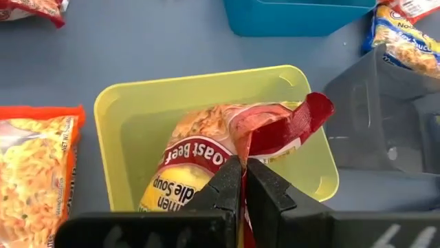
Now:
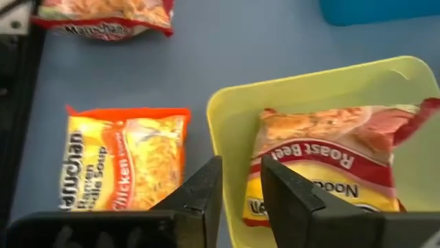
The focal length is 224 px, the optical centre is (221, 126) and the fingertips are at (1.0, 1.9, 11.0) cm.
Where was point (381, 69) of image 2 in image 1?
[271, 76]
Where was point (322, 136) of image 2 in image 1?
[212, 135]
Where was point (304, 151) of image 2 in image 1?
[192, 152]
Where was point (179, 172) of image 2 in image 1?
[64, 180]
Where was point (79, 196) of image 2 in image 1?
out of view
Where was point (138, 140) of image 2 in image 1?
[9, 144]
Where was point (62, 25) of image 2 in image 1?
out of view
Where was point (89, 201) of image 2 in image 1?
out of view
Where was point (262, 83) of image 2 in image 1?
[159, 81]
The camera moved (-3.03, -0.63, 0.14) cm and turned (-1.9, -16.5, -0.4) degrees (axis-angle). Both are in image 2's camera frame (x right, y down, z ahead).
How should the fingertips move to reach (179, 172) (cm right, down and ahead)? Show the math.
In image 1: (64, 180)
Lens distortion: small
With the camera's turn undone = (64, 180) rotated by (1.9, 16.5, 0.4) degrees = (146, 165)
Parallax in x = 146 − 179 = -33 px
Pixels from centre = 146 − 221 = -75 px
Depth = (focal length × move right − pixels from centre × move ahead) ÷ parallax = (224 × (-3.03) − (-75) × 0.14) ÷ (-33) = (-678.72 − (-10.5)) ÷ (-33) = -668.22 ÷ (-33) = 20.2 cm
Right of the camera = (x − centre x) × depth ÷ focal length = (179 − 221) × 20.2 ÷ 224 = -3.8 cm
Down from the camera = (y − centre y) × depth ÷ focal length = (172 − 126) × 20.2 ÷ 224 = 4.1 cm
Offset = (right, down, depth) − fingertips = (-3.8, 4.1, 20.2) − (1.0, 1.9, 11.0) = (-4.8, 2.2, 9.2) cm
Would closing now pinch that exact spot? no
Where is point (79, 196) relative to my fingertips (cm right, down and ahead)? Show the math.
In image 1: out of view, so can't triangulate
Depth by eye ≈ 18.9 cm
Right of the camera ≈ -12.2 cm
Down from the camera ≈ 6.0 cm
Offset = (right, down, depth) − fingertips = (-12.2, 6.0, 18.9) − (1.0, 1.9, 11.0) = (-13.2, 4.1, 7.9) cm
Would closing now pinch that exact spot? no
